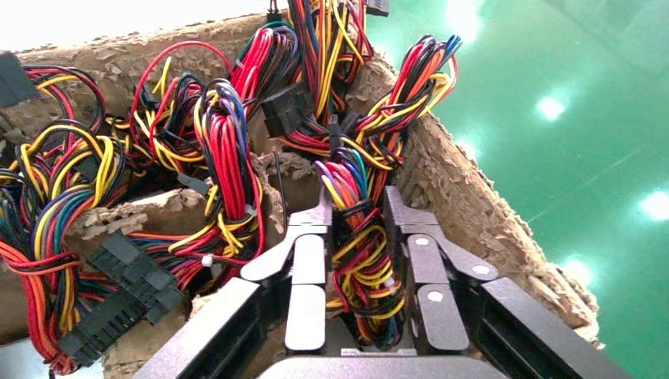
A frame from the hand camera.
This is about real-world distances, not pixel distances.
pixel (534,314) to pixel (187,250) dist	0.168 meters
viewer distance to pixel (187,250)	0.188 meters
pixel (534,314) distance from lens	0.080 meters
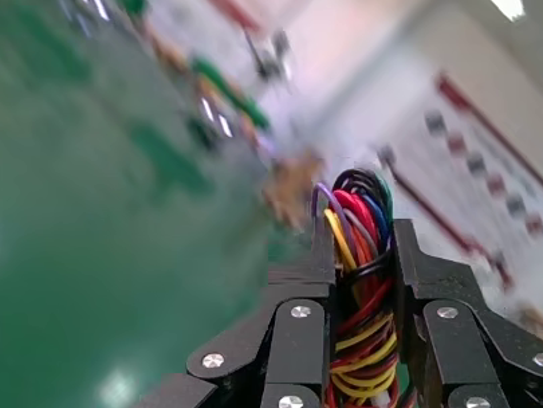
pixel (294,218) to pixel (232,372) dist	4.511 meters
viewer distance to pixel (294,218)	4.603 meters
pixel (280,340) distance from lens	0.106 meters
